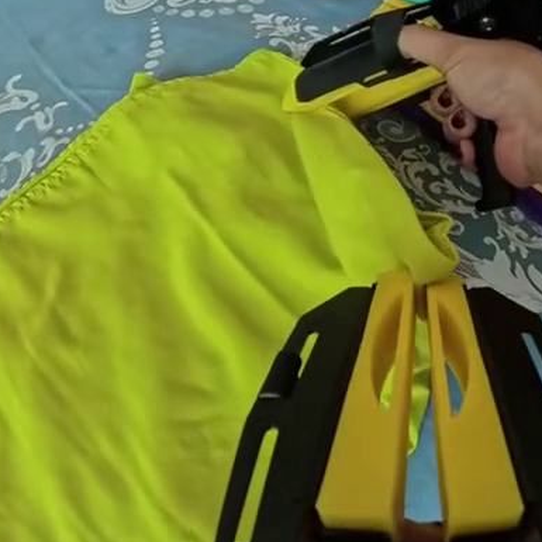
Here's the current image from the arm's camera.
[request] Can you tell how far the spot at (109, 252) is from the camera, in cm? Use a full sentence.
[reply] Looking through the camera, the spot at (109, 252) is about 39.9 cm away.
[request] What distance is the spot at (120, 176) from the camera at, in cm? Use a full sentence.
[reply] Seen from the camera, the spot at (120, 176) lies at a depth of 44.0 cm.
[request] Which one is more in the foreground, the spot at (134, 20) or the spot at (118, 418)? Use a full sentence.
[reply] Of the spot at (134, 20) and the spot at (118, 418), the lower depth value goes to the spot at (118, 418).
[request] How far is the spot at (134, 20) to the spot at (113, 366), in cm? Use a full sentence.
[reply] In the real scene, the spot at (134, 20) and the spot at (113, 366) are separated by 57.6 cm, point to point.
